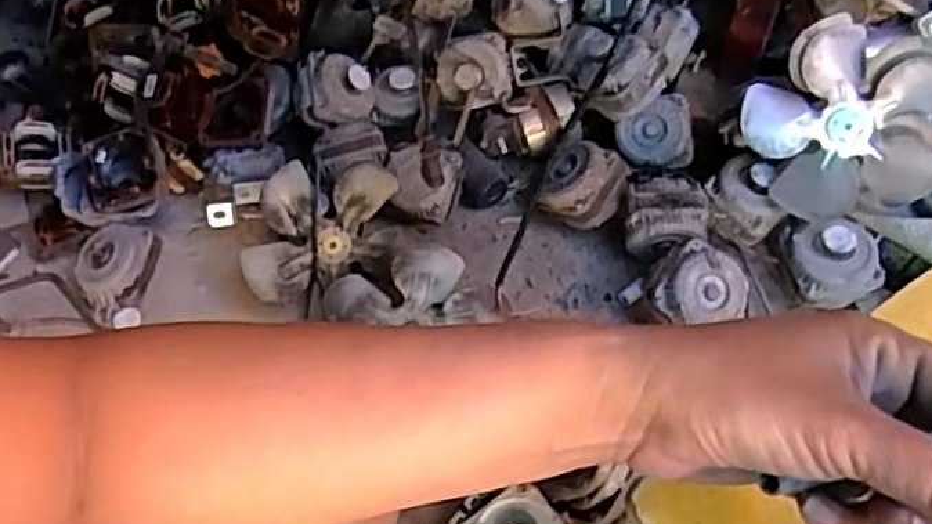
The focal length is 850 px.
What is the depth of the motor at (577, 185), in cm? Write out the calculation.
Opposite edges: (602, 147), (567, 227)
True size ≈ 9.4 cm
Size in pixels = √((602 - 567)² + (227 - 147)²) = 87 px
Depth = focal length × true size / size in pixels = 850 × 9.4 / 87 = 91.8 cm
